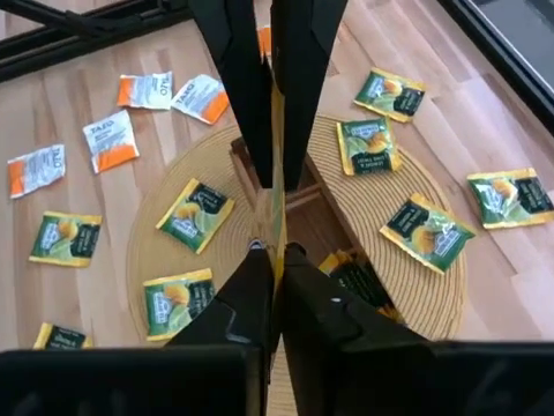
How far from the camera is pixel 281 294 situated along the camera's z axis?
9.2 cm

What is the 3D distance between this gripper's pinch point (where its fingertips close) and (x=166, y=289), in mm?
325

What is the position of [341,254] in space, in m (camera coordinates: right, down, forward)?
(0.056, 0.041, 0.342)

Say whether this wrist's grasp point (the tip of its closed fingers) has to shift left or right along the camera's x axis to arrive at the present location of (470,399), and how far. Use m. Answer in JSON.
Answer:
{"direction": "right", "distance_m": 0.018}

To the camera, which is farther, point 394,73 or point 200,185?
point 394,73

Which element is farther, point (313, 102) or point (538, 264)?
point (538, 264)

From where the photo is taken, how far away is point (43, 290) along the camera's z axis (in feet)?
1.366

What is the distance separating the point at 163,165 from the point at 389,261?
11.68 inches

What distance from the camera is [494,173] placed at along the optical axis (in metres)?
0.445

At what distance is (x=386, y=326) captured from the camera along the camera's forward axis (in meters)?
0.065

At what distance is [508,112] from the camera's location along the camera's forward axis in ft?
1.576

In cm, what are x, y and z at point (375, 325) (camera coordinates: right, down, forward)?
(1.6, 2.0, 6.5)

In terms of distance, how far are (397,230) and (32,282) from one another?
0.424 m

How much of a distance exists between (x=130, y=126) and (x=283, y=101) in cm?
46.4

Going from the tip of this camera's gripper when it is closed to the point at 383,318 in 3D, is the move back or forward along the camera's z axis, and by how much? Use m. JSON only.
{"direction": "back", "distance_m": 0.042}

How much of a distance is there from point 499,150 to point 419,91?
0.118 meters

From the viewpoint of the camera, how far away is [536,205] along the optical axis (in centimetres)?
42.5

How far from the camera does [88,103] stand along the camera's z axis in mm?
529

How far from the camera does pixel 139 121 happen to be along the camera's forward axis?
0.509 meters

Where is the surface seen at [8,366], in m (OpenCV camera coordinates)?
(-0.025, 0.015, 0.033)

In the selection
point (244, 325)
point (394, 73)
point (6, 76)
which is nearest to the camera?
point (244, 325)

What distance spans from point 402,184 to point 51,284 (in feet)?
1.395

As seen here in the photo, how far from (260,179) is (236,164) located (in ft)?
1.041

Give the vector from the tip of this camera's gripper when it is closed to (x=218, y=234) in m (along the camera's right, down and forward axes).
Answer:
(-0.069, 0.012, 0.323)

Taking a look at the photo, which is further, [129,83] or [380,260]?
[129,83]

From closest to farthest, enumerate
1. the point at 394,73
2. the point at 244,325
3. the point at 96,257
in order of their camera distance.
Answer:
1. the point at 244,325
2. the point at 96,257
3. the point at 394,73

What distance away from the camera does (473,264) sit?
40.6cm
